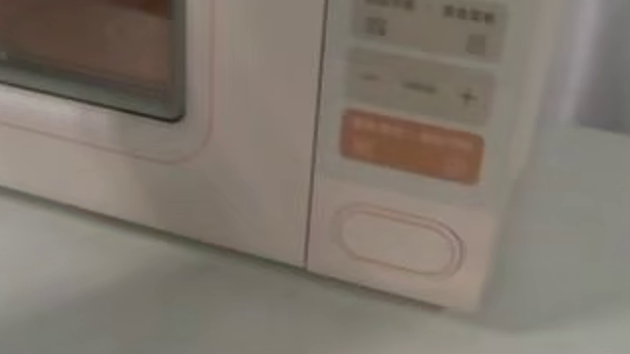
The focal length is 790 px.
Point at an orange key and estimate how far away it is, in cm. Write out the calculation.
Pixel: (410, 150)
Endpoints: (339, 132), (482, 161)
Apparent size = sqrt((482 - 339)^2 + (161 - 132)^2) = 146 px
True size ≈ 5.9 cm
Depth = focal length * true size / apparent size = 790 * 5.9 / 146 = 31.9 cm
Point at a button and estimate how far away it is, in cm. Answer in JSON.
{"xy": [400, 243], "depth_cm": 34.1}
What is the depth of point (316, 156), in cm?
33.6
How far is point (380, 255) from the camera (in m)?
0.347
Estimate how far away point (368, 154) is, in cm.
32.7
